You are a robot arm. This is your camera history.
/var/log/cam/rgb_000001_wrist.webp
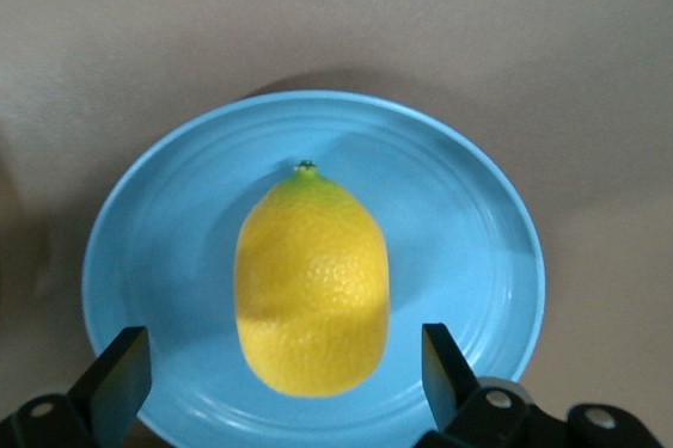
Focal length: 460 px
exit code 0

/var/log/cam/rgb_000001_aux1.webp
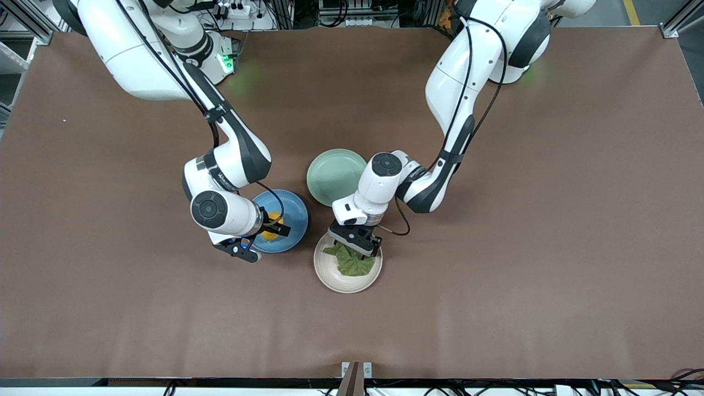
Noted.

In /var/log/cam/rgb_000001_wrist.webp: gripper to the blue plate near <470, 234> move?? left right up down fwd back Right: 79 mm, up: 23 mm, forward: 43 mm
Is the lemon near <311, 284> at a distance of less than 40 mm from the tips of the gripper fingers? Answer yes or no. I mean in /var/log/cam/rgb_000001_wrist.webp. Yes
